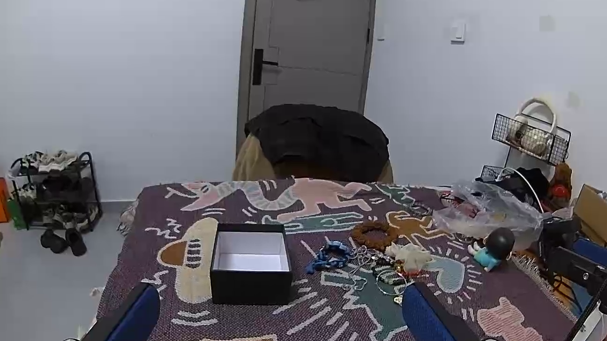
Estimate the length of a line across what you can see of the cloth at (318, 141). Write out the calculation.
Real size ≈ 48.7 cm
Opposite edges: (245, 132), (388, 150)
Size in pixels = √((388 − 245)² + (150 − 132)²) = 144 px
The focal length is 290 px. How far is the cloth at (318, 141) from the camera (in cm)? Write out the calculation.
Depth = focal length × real size ÷ size in pixels = 290 × 48.7 ÷ 144 = 98.1 cm
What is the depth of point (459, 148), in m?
1.111
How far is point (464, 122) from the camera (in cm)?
106.1
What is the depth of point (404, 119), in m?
1.505
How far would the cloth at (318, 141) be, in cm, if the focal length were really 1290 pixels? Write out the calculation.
Depth = focal length × real size ÷ size in pixels = 1290 × 48.7 ÷ 144 = 436.3 cm
